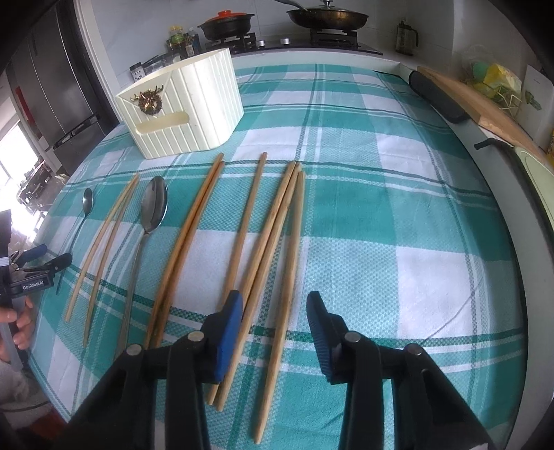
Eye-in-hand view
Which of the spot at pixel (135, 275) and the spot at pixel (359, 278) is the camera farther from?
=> spot at pixel (135, 275)
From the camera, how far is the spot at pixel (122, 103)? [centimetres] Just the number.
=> 19.0
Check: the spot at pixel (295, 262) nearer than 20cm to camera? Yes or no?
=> Yes
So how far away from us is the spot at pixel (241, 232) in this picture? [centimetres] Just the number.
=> 18.0
